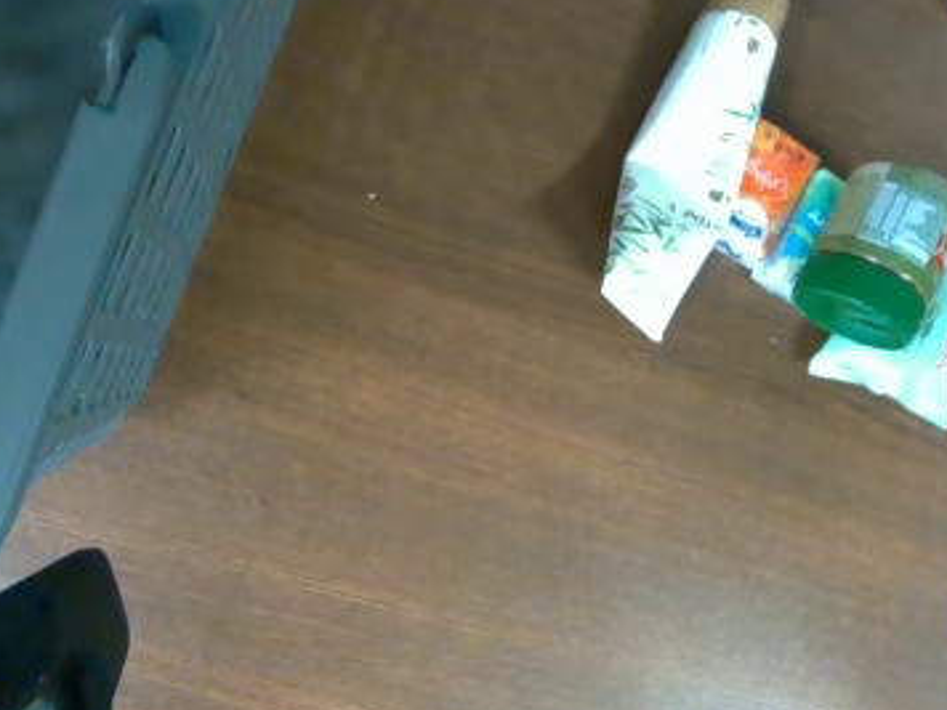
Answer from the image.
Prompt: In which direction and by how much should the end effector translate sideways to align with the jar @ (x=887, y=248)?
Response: right 166 millimetres

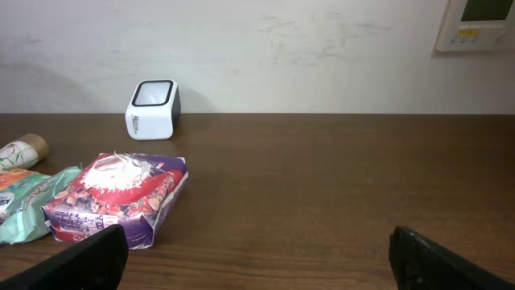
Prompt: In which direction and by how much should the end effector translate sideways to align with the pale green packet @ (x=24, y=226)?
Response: left 253 millimetres

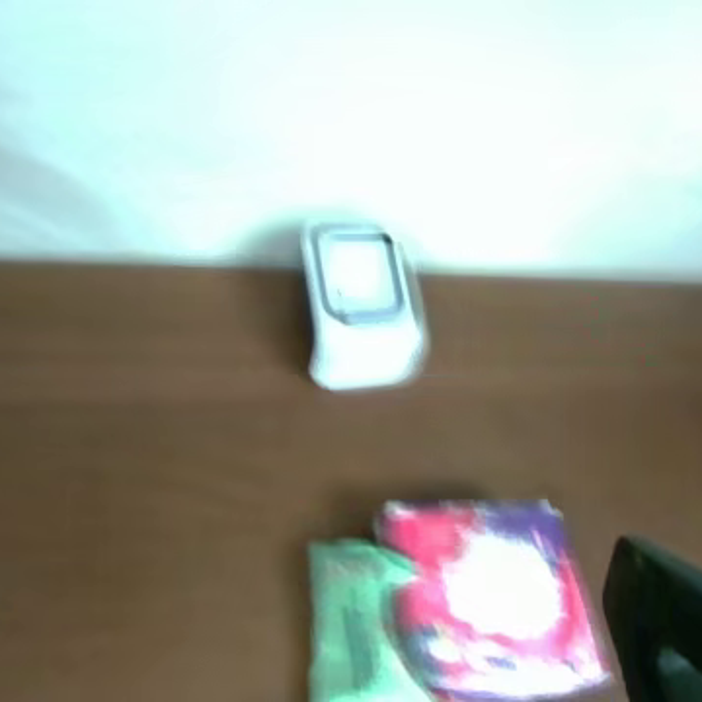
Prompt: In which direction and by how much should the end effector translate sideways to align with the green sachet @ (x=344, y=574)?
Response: right 30 millimetres

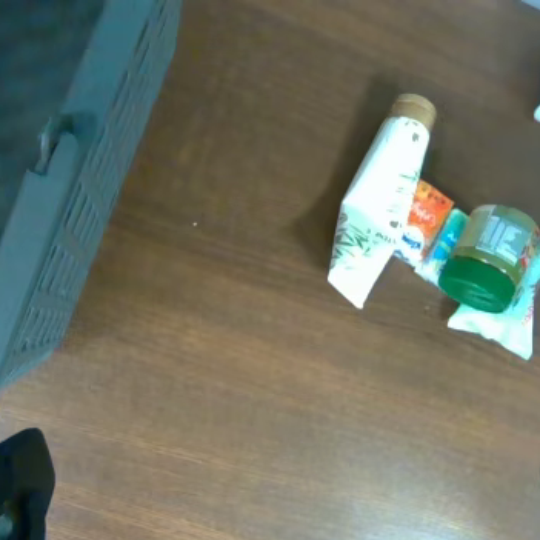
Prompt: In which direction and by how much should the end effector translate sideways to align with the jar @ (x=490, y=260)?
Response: right 163 millimetres

